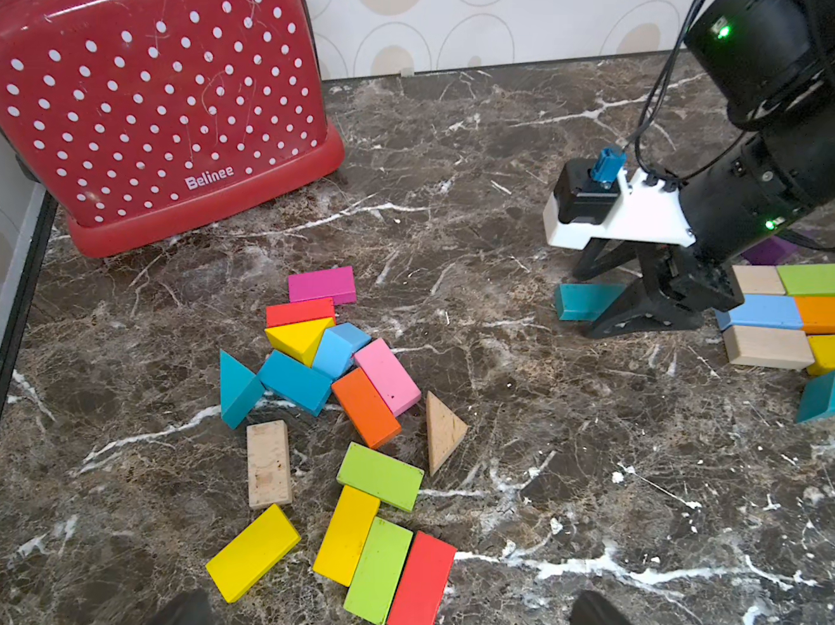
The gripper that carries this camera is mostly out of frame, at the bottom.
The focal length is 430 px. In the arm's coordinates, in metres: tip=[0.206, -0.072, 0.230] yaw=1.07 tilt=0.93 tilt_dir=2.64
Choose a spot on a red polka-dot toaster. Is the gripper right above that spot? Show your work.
Red polka-dot toaster: at (151, 101)
Spot straight below the gripper: (388, 602)
Offset right in the picture ≈ -0.179 m
Offset up in the picture ≈ 0.326 m
Picture right, in the arm's axes = (cos(yaw), sin(yaw)) = (cos(1.07), sin(1.07)) = (0.480, 0.877)
Picture up, in the arm's axes = (-sin(yaw), cos(yaw)) = (-0.877, 0.480)
Move = offset right × picture right + offset up × picture up = -0.179 × (0.480, 0.877) + 0.326 × (-0.877, 0.480) = (-0.372, -0.001) m
New position = tip + move = (0.206, -0.072) + (-0.372, -0.001) = (-0.166, -0.073) m
Distance to move = √((-0.372)² + (-0.001)²) = 0.372 m
Lined up (within 0.02 m)? 0.372 ≥ 0.02, so no
